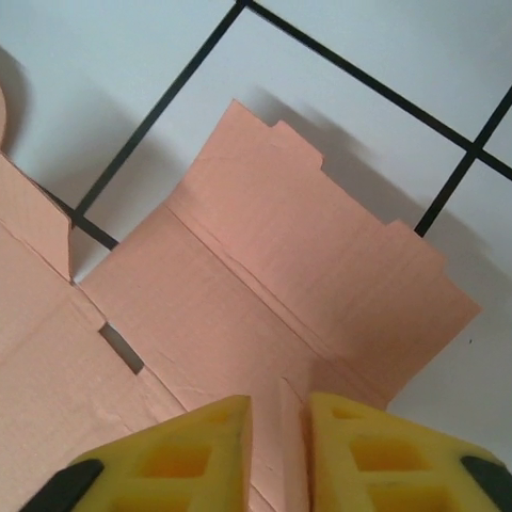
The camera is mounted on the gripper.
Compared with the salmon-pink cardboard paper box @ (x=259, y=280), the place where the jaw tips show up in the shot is lower.
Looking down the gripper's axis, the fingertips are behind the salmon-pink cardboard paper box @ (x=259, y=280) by 5.1cm.
